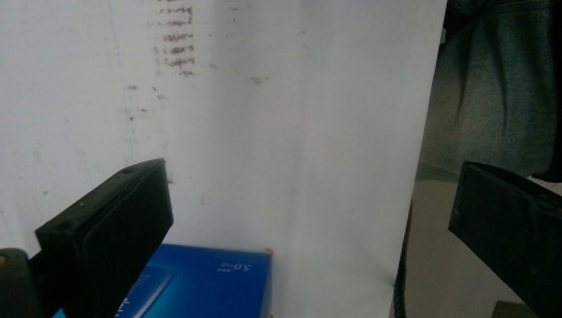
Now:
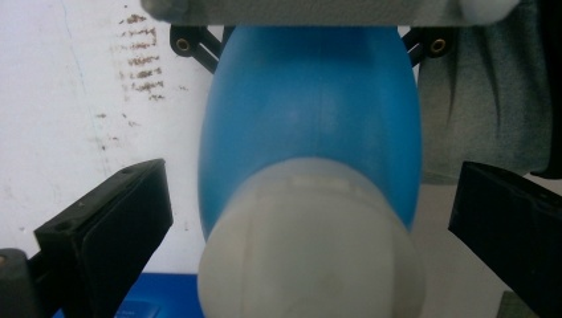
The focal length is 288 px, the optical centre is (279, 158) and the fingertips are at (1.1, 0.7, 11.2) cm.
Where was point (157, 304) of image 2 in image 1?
[172, 270]
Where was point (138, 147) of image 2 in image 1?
[165, 120]
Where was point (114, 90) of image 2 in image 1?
[147, 64]
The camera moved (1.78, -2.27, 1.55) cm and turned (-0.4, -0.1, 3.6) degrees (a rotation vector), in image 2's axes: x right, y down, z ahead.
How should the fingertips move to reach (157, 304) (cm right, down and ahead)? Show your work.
In image 1: (172, 270)
Lens distortion: small
Without the rotation = (172, 270) rotated by (0.4, 0.1, -3.6) degrees = (180, 274)
Shift in y = 274 − 304 = -30 px
Pixels from centre = 274 − 158 = 116 px
Depth = (focal length × move down − pixels from centre × move ahead) ÷ shift = (288 × (-2.27) − 116 × 1.55) ÷ (-30) = (-653.76 − 179.8) ÷ (-30) = -833.56 ÷ (-30) = 27.8 cm
Right of the camera ≈ -12.0 cm
Down from the camera ≈ 14.2 cm
Offset = (right, down, depth) − fingertips = (-12.0, 14.2, 27.8) − (1.1, 0.7, 11.2) = (-13.1, 13.5, 16.6) cm
Is that point where the fingertips would close? no
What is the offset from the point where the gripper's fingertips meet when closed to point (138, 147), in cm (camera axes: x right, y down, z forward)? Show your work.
In image 1: (165, 120)
Lens distortion: small
Without the rotation = (165, 120) rotated by (0.4, 0.1, -3.6) degrees = (163, 125)
Shift in x = 163 − 138 = 25 px
Pixels from centre = 163 − 279 = -116 px
Depth = (focal length × move right − pixels from centre × move ahead) ÷ shift = (288 × 1.78 − (-116) × 1.55) ÷ 25 = (512.64 − (-179.8)) ÷ 25 = 692.44 ÷ 25 = 27.7 cm
Right of the camera ≈ -13.7 cm
Down from the camera ≈ -1.0 cm
Offset = (right, down, depth) − fingertips = (-13.7, -1.0, 27.7) − (1.1, 0.7, 11.2) = (-14.8, -1.7, 16.5) cm
Is that point where the fingertips would close? no
